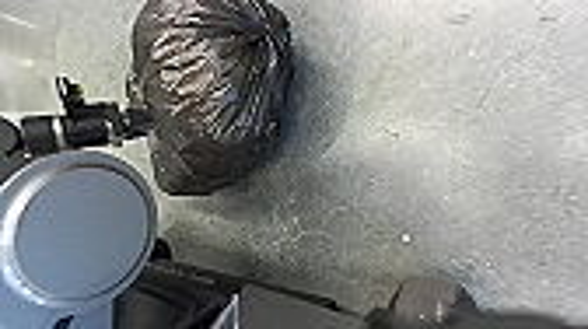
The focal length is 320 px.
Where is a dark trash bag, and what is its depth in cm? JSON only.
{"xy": [215, 96], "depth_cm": 38.2}
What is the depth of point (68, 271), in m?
0.285
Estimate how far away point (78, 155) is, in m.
0.309
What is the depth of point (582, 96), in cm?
30.5
